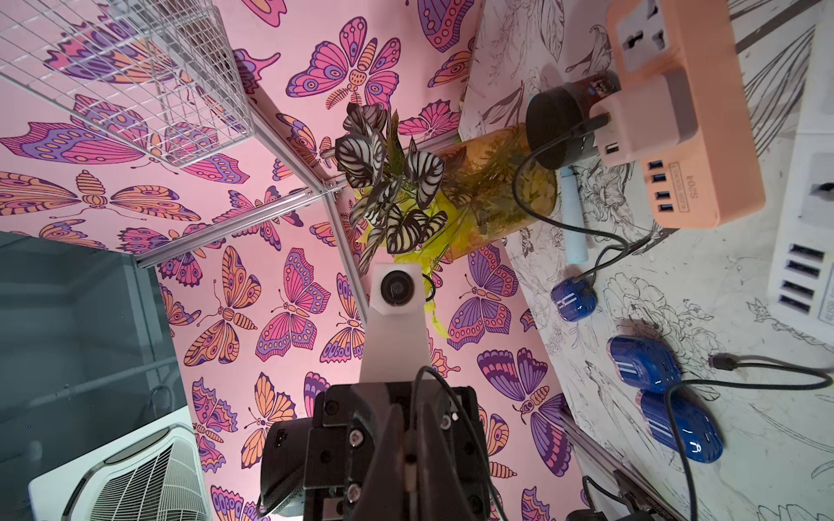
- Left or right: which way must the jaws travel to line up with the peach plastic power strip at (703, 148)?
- Right
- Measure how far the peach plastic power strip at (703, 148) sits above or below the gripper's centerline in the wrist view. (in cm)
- Up by 6.2 cm
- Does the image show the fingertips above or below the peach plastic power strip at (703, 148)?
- Below
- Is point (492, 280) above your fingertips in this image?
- Yes
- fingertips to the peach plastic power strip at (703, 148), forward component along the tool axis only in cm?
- Approximately 12.7 cm
